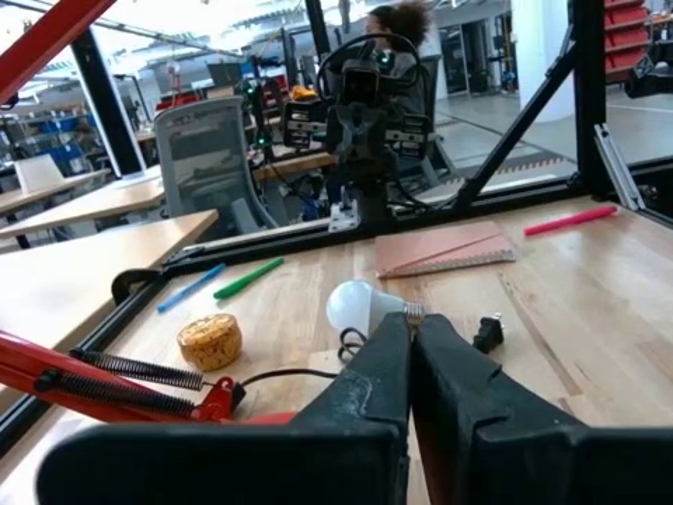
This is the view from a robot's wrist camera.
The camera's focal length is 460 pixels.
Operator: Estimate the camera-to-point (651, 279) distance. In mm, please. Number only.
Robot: 447
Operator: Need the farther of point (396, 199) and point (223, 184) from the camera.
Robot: point (223, 184)
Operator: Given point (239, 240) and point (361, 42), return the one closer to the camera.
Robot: point (361, 42)
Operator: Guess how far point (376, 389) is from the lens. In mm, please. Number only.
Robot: 67
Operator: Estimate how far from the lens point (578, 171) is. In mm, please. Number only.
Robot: 732
